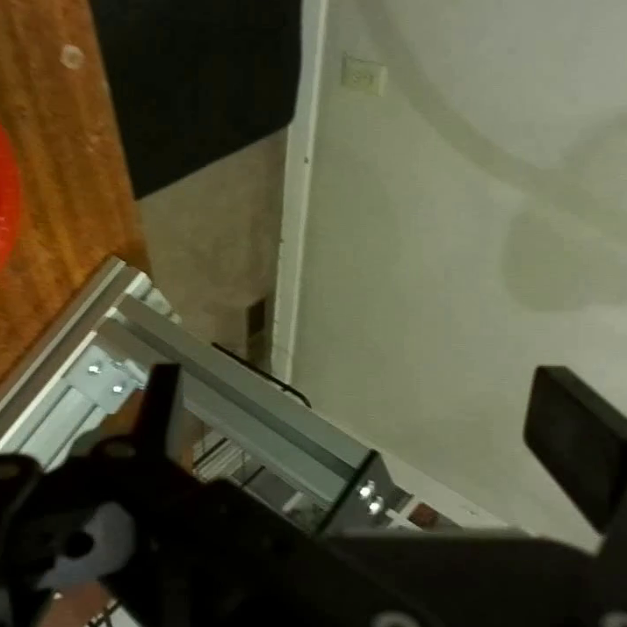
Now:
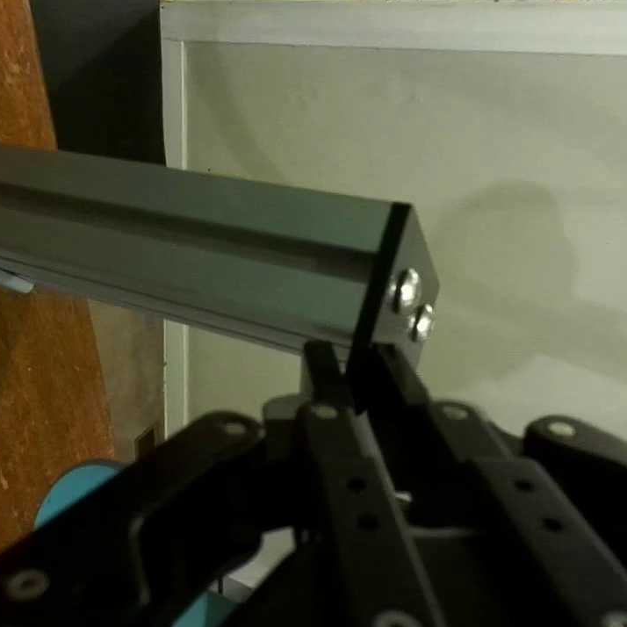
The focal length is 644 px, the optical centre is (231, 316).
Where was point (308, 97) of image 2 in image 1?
out of view
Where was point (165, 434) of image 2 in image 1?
[277, 304]
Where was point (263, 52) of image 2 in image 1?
out of view
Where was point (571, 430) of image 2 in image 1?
on the gripper
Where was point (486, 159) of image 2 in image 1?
out of view
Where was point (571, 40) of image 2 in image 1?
out of view
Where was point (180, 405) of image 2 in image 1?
[293, 280]
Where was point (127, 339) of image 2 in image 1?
[246, 217]
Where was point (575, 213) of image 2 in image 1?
out of view
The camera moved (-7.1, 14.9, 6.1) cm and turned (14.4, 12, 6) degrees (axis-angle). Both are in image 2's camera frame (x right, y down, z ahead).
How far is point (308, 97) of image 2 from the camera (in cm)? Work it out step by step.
Same point in image 1: out of view, so can't triangulate
Depth by eye ≈ 156.3 cm
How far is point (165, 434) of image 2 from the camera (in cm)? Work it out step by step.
Same point in image 1: (277, 304)
Lens distortion: small
Corrected for the turn = (277, 304) rotated by (-14.4, -12, -6) degrees = (148, 472)
Shift in y = 472 − 434 = 38 px
Pixels from centre = 472 − 316 = 156 px
Depth = (focal length × move down − pixels from centre × move ahead) / shift = (644 × 14.9 − 156 × 6.1) / 38 = (9595.6 − 951.6) / 38 = 8644 / 38 = 227.5 cm
